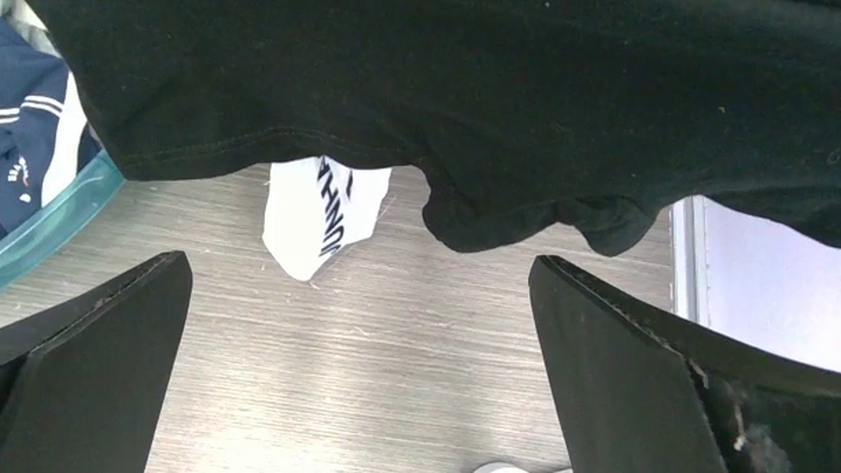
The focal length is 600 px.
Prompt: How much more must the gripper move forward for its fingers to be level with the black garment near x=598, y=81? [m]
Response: 0.028

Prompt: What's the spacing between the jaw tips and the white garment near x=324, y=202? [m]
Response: 0.195

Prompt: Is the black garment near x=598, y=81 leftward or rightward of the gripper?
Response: right

